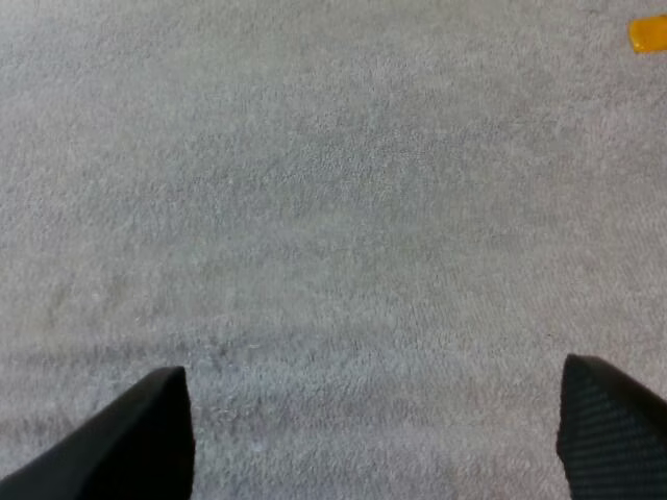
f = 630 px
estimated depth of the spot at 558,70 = 37 centimetres
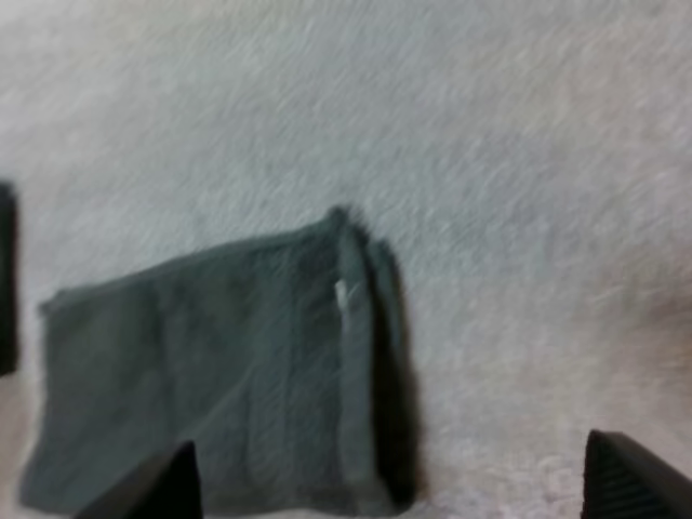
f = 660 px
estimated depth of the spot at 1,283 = 47 centimetres
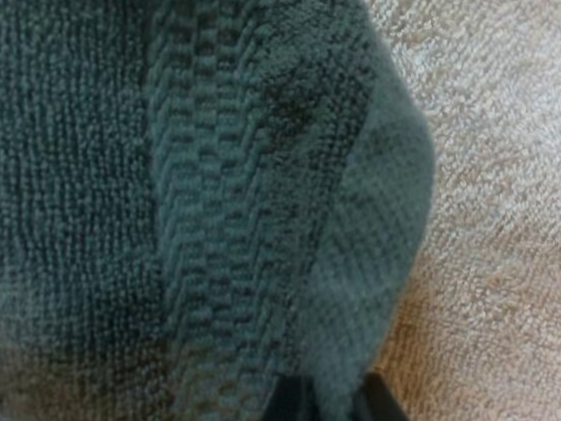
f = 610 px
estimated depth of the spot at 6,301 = 14 centimetres
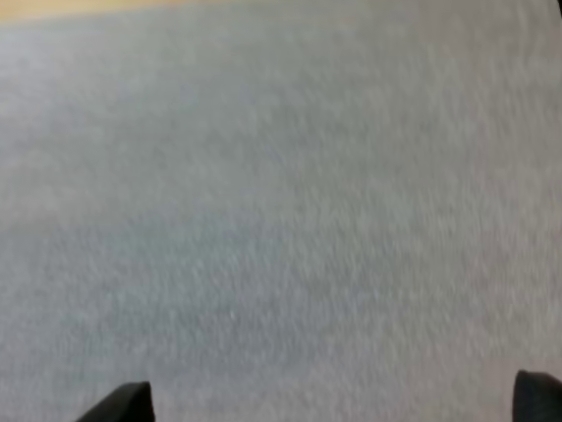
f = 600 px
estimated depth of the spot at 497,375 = 34 centimetres
